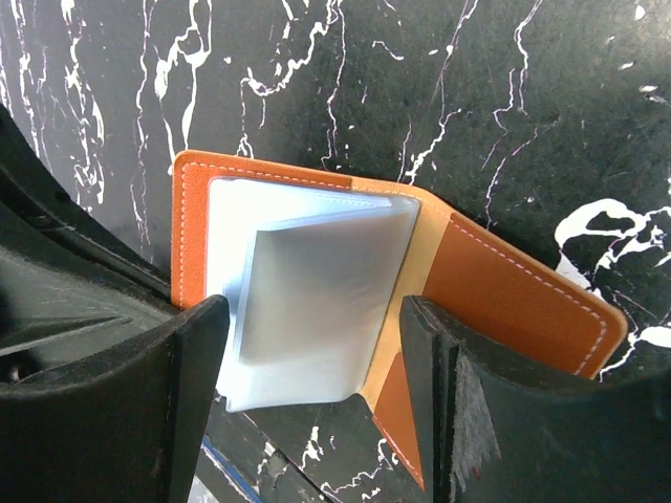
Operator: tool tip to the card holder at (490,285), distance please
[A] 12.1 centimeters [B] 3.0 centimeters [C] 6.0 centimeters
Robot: [C]
